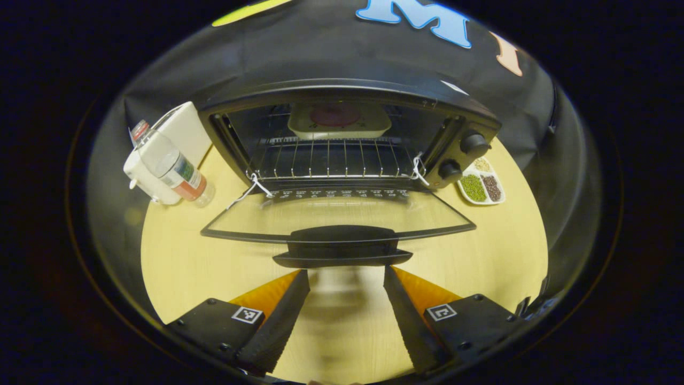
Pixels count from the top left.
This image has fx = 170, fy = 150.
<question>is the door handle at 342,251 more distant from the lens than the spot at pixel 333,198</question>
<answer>no</answer>
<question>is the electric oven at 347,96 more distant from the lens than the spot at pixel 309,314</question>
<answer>no</answer>
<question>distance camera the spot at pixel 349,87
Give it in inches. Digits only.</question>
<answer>4.5</answer>
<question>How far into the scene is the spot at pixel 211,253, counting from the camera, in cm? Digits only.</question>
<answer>21.8</answer>
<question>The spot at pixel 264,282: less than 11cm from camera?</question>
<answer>no</answer>
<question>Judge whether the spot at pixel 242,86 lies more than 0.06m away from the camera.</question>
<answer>yes</answer>
